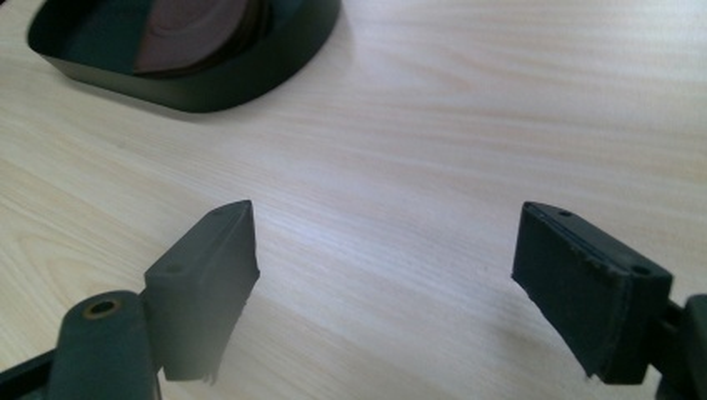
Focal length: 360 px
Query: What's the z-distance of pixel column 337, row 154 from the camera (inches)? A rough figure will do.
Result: ~7 in
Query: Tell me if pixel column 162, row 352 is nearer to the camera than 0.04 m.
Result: no
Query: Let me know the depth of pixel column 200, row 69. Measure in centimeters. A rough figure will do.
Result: ~22 cm
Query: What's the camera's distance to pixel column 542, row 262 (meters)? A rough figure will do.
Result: ~0.09 m
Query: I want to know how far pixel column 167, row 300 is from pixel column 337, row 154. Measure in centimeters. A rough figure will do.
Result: ~13 cm
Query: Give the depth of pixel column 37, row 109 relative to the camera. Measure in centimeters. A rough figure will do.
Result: ~30 cm
